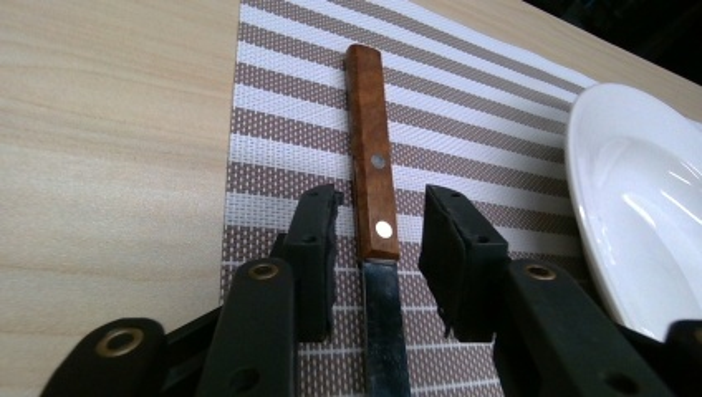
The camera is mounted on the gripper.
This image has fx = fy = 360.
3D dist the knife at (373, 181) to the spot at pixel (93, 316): 3.5 in
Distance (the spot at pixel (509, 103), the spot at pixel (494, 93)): 0.5 in
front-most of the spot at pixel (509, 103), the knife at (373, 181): The knife at (373, 181)
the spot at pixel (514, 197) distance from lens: 6.9 in
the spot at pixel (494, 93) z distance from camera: 8.3 in
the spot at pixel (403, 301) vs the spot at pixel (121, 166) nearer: The spot at pixel (121, 166)
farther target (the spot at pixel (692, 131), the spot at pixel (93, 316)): The spot at pixel (692, 131)
